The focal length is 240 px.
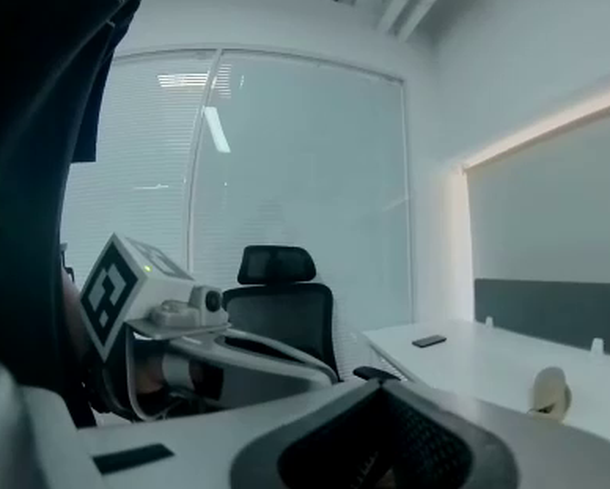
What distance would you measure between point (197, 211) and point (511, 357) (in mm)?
1409

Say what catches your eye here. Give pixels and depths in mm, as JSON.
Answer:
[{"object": "case", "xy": [554, 393], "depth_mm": 239}]

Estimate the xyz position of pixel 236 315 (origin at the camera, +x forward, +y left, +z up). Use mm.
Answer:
(948, 277, -272)

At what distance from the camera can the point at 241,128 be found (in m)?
1.19

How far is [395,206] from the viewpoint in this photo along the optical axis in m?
1.23

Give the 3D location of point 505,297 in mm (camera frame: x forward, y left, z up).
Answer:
(753, -838, -227)

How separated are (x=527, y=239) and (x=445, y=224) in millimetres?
495

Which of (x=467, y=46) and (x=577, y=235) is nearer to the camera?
(x=577, y=235)

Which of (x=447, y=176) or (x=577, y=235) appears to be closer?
(x=577, y=235)

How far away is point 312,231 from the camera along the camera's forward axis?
1171mm

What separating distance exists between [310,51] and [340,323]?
61.23 inches

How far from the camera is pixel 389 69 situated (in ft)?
4.24

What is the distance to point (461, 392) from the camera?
17.28 inches

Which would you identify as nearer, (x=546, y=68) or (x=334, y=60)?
(x=546, y=68)

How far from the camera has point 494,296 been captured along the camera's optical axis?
0.82m

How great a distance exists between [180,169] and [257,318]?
0.79m

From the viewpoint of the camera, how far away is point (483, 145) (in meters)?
0.96

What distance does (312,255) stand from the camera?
3.799 feet
